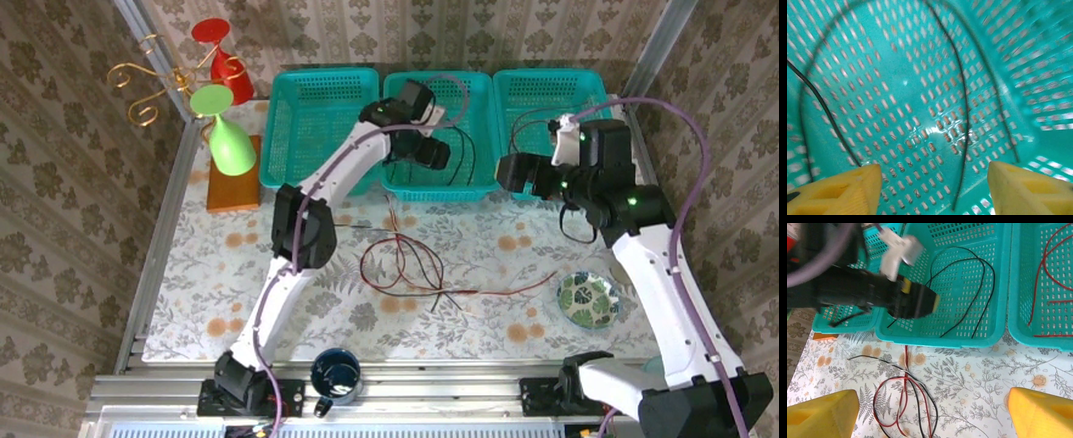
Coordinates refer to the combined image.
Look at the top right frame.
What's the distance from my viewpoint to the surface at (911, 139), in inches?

The camera is 6.8 in from the surface at (911, 139).

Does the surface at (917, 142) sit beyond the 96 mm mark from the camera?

Yes.

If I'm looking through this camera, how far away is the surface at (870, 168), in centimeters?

It's roughly 8.4 cm from the lens.

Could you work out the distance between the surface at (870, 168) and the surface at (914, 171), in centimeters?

About 9.5 cm, straight-line.

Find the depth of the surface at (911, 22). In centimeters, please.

Approximately 18.1 cm.

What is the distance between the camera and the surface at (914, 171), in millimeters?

Estimated at 172 mm.

